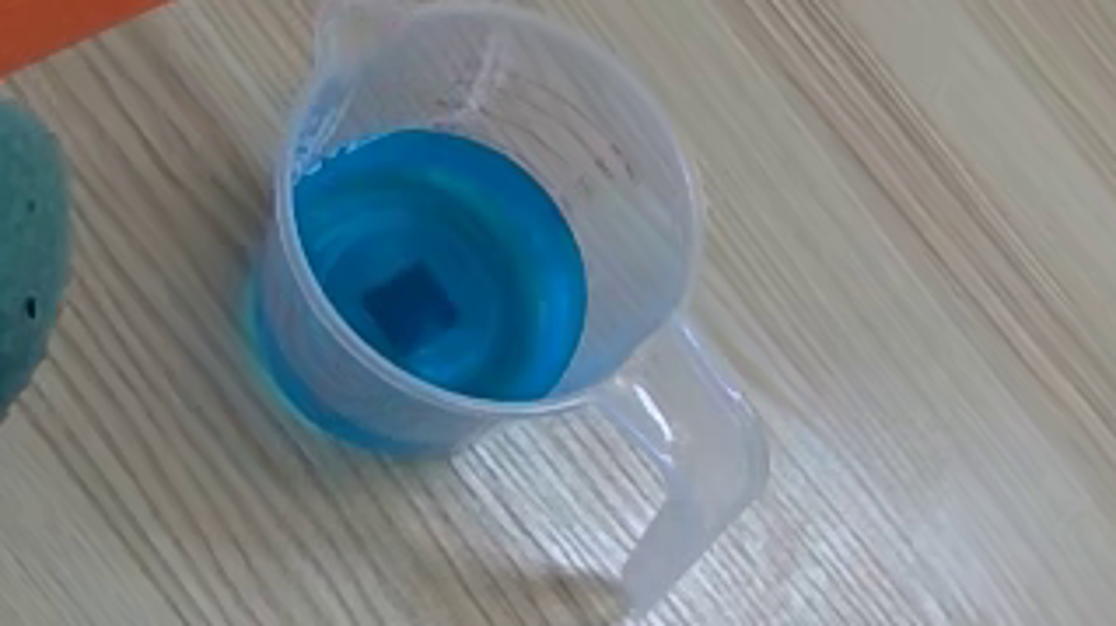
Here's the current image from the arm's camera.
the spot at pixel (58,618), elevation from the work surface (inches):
0.0
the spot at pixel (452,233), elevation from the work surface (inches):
0.7
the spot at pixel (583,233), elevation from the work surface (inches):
1.5
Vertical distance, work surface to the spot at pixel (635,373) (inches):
3.1
